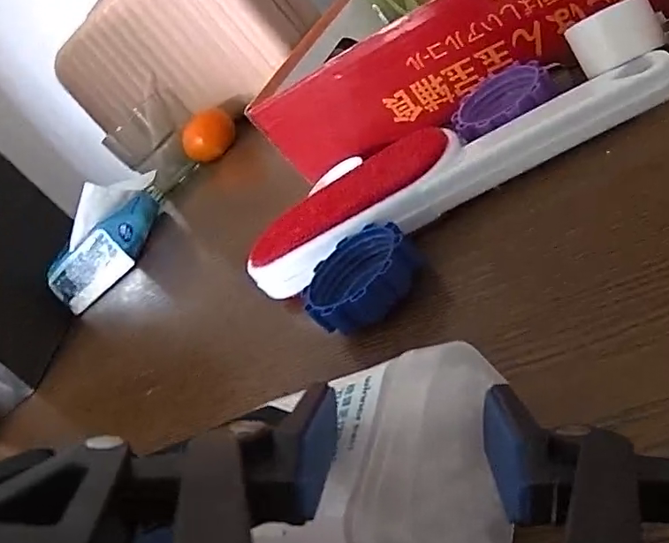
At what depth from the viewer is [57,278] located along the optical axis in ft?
2.17

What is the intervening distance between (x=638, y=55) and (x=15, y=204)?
0.69m

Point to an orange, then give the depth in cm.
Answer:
(209,133), 72.9 cm

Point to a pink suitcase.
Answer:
(183, 17)

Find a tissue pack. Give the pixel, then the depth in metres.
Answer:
[103,251], 0.648 metres

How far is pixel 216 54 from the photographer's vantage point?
0.74 m

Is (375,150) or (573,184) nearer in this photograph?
(573,184)

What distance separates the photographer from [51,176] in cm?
398.4

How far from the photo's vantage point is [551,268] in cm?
22.8

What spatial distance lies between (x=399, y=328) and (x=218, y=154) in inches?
20.85

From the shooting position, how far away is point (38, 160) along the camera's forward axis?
391.4 centimetres

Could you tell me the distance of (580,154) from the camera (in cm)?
26.6

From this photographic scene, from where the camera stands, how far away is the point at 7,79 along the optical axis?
11.610ft

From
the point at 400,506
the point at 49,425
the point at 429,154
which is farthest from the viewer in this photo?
the point at 49,425

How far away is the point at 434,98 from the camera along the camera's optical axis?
0.36 m

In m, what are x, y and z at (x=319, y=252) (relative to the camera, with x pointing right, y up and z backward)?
(-0.007, 0.009, -0.323)

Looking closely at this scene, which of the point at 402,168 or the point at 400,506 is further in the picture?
the point at 402,168

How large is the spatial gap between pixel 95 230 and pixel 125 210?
0.06 metres

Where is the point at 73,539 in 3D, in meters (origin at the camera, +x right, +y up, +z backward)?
(-0.031, -0.031, -0.068)

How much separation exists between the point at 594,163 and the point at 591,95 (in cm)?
3.0
